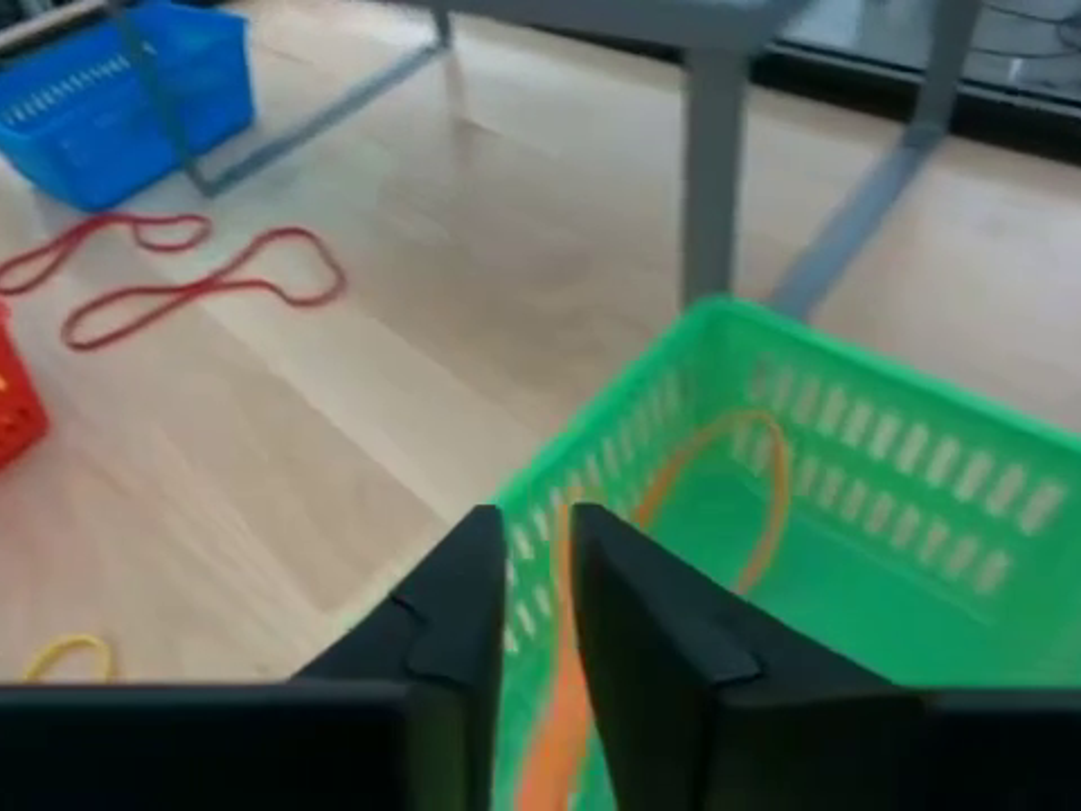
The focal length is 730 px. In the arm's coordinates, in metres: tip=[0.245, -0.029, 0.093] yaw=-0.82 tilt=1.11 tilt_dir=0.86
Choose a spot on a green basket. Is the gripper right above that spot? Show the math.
Green basket: at (910, 483)
Going straight down, the gripper lands at: (588, 748)
Offset right in the image ≈ 0.091 m
Offset up in the image ≈ 0.052 m
Image right, in the arm's axes = (cos(yaw), sin(yaw)) = (cos(-0.82), sin(-0.82)) = (0.682, -0.731)
Image up, in the arm's axes = (-sin(yaw), cos(yaw)) = (0.731, 0.682)
Move = offset right * image right + offset up * image up = 0.091 * (0.682, -0.731) + 0.052 * (0.731, 0.682) = (0.100, -0.031) m
Goal = tip + move = (0.245, -0.029) + (0.100, -0.031) = (0.345, -0.060) m
Length of the move = sqrt(0.100^2 + (-0.031)^2) = 0.105 m
Lined up (within 0.02 m)? 0.105 >= 0.02, so no
